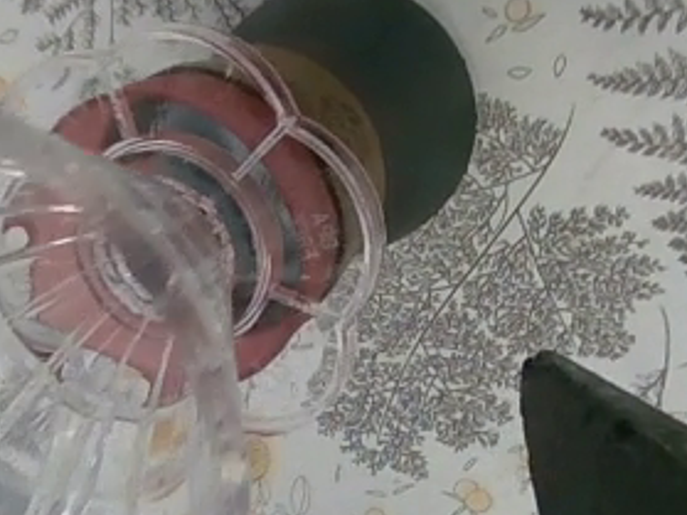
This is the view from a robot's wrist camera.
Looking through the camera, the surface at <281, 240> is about 20 centimeters away.
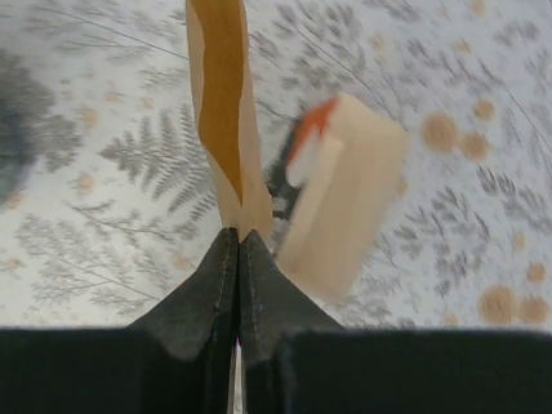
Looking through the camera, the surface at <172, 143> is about 45 centimeters away.
